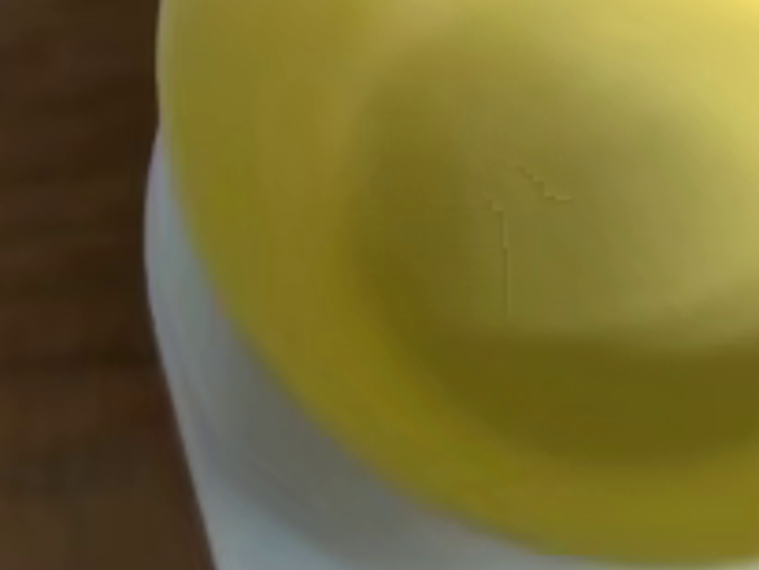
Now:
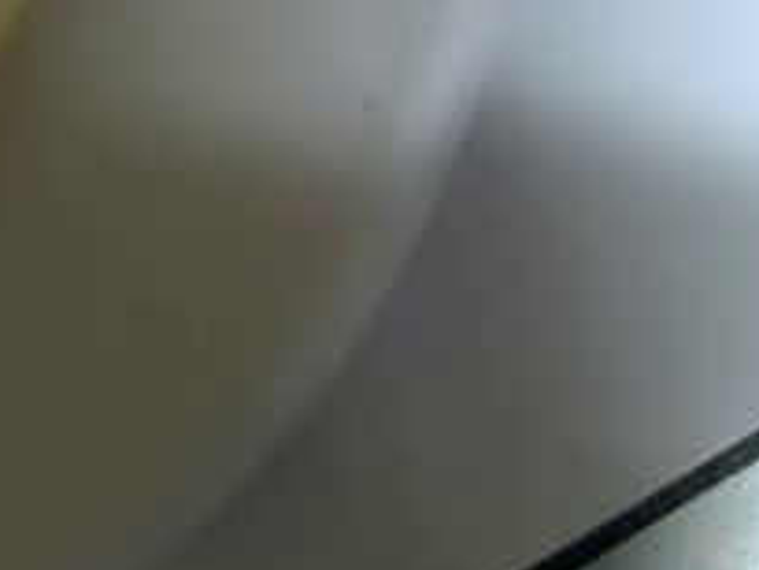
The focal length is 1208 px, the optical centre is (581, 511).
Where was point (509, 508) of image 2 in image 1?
out of view
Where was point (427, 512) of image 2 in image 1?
out of view
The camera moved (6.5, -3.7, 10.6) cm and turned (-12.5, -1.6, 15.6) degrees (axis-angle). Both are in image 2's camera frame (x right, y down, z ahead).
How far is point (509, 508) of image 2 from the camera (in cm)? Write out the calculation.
In image 1: out of view, so can't triangulate
Depth by eye ≈ 8.7 cm
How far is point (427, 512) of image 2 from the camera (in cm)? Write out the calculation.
In image 1: out of view, so can't triangulate
Depth by eye ≈ 8.6 cm
